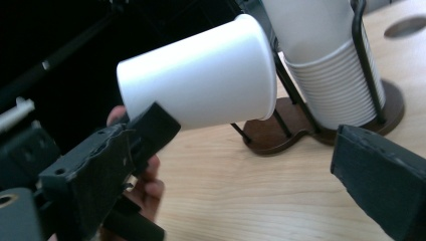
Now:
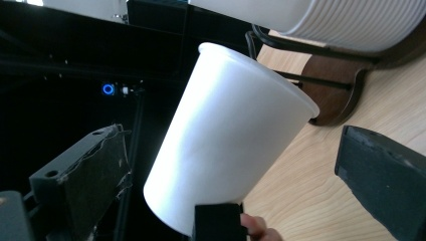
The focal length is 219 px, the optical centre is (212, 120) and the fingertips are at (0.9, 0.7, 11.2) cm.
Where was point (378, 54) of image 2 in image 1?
[322, 128]
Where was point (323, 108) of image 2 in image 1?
[260, 137]
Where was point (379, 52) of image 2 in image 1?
[323, 127]
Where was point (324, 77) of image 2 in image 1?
[282, 117]
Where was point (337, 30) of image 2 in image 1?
[318, 90]
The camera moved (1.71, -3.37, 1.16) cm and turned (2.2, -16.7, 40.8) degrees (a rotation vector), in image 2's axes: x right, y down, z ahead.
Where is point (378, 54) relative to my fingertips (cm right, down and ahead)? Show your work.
Same point in image 1: (322, 128)
Lens distortion: small
With the camera's turn undone = (322, 128) rotated by (-2.2, 16.7, -40.8) degrees = (387, 24)
Disparity in y = 24 − 54 = -30 px
Pixels from centre = 24 − 120 = -96 px
Depth = (focal length × move down − pixels from centre × move ahead) ÷ disparity = (219 × (-3.37) − (-96) × 1.16) ÷ (-30) = (-738.03 − (-111.36)) ÷ (-30) = -626.67 ÷ (-30) = 20.9 cm
Right of the camera ≈ 16.0 cm
Down from the camera ≈ -6.3 cm
Offset = (right, down, depth) − fingertips = (16.0, -6.3, 20.9) − (0.9, 0.7, 11.2) = (15.1, -7.0, 9.7) cm
If I closed now, would that point be between the fingertips? no
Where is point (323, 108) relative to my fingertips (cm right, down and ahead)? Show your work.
Same point in image 1: (260, 137)
Lens distortion: small
With the camera's turn undone = (260, 137) rotated by (-2.2, 16.7, -40.8) degrees = (330, 84)
Disparity in y = 84 − 108 = -24 px
Pixels from centre = 84 − 120 = -36 px
Depth = (focal length × move down − pixels from centre × move ahead) ÷ disparity = (219 × (-3.37) − (-36) × 1.16) ÷ (-24) = (-738.03 − (-41.76)) ÷ (-24) = -696.27 ÷ (-24) = 29.0 cm
Right of the camera = (x − centre x) × depth ÷ focal length = (323 − 212) × 29.0 ÷ 219 = 14.7 cm
Down from the camera = (y − centre y) × depth ÷ focal length = (108 − 120) × 29.0 ÷ 219 = -1.6 cm
Offset = (right, down, depth) − fingertips = (14.7, -1.6, 29.0) − (0.9, 0.7, 11.2) = (13.8, -2.3, 17.8) cm
If I closed now, would that point be between the fingertips? no
